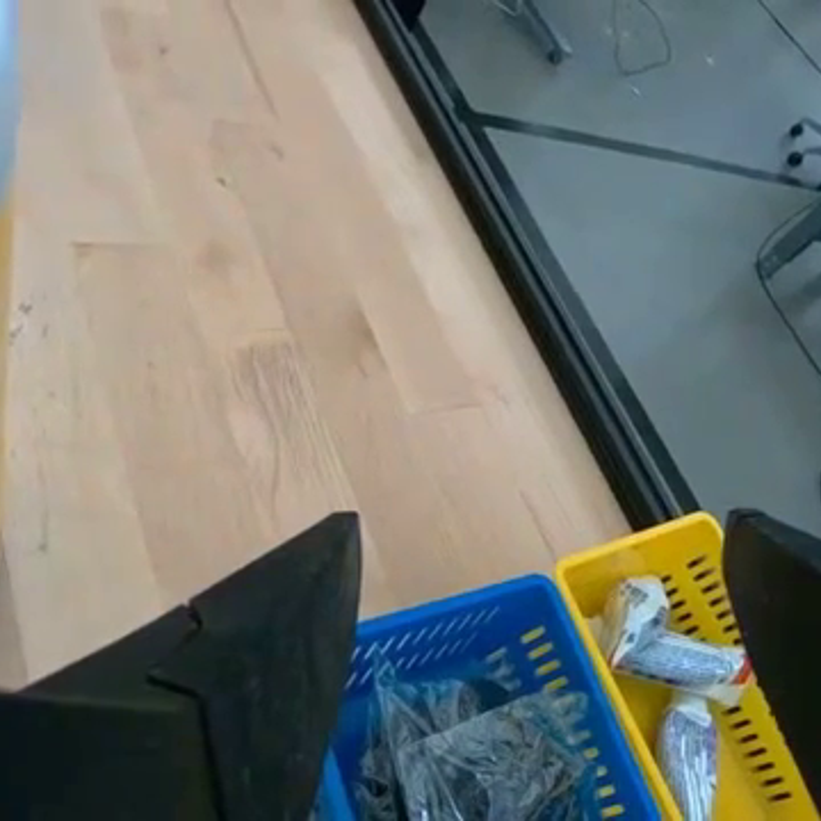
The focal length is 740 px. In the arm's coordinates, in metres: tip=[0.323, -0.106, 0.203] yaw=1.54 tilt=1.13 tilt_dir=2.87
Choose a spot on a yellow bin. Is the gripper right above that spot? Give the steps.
Yellow bin: pixel (644, 559)
Where the gripper would land: (229, 819)
Gap right in the image ≈ 0.159 m
Gap up in the image ≈ 0.119 m
Image right, in the arm's axes = (cos(yaw), sin(yaw)) = (cos(1.54), sin(1.54)) = (0.031, 1.000)
Image up, in the arm's axes = (-sin(yaw), cos(yaw)) = (-1.000, 0.031)
Move = gap right × image right + gap up × image up = 0.159 × (0.031, 1.000) + 0.119 × (-1.000, 0.031) = (-0.114, 0.163) m
New position = tip + move = (0.323, -0.106) + (-0.114, 0.163) = (0.209, 0.057) m
Distance to move = √((-0.114)² + 0.163²) = 0.199 m
Lined up (within 0.02 m)? 0.199 ≥ 0.02, so no
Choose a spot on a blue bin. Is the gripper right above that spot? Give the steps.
Blue bin: pixel (470, 612)
Where the gripper would land: (229, 819)
Gap right in the image ≈ 0.065 m
Gap up in the image ≈ 0.068 m
Image right, in the arm's axes = (cos(yaw), sin(yaw)) = (cos(1.54), sin(1.54)) = (0.031, 1.000)
Image up, in the arm's axes = (-sin(yaw), cos(yaw)) = (-1.000, 0.031)
Move = gap right × image right + gap up × image up = 0.065 × (0.031, 1.000) + 0.068 × (-1.000, 0.031) = (-0.066, 0.067) m
New position = tip + move = (0.323, -0.106) + (-0.066, 0.067) = (0.257, -0.039) m
Distance to move = √((-0.066)² + 0.067²) = 0.094 m
Lined up (within 0.02 m)? 0.094 ≥ 0.02, so no
